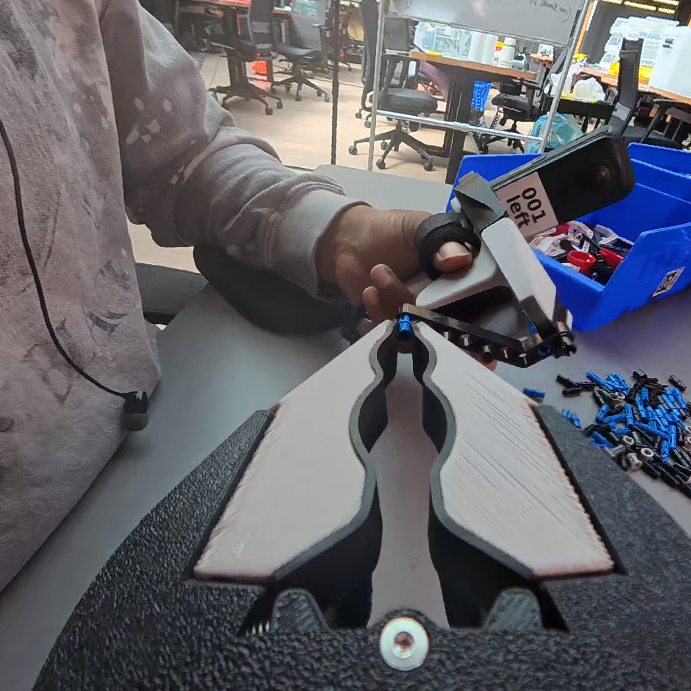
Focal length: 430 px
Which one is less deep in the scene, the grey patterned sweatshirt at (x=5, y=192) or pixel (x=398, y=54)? grey patterned sweatshirt at (x=5, y=192)
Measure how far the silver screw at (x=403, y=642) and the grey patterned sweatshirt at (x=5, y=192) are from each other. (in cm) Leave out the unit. 23.0
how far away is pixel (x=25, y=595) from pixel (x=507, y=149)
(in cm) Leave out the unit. 474.4
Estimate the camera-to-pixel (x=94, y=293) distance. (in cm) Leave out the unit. 25.6
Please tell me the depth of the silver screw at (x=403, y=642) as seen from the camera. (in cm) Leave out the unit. 5.1
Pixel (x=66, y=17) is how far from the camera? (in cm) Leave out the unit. 24.8
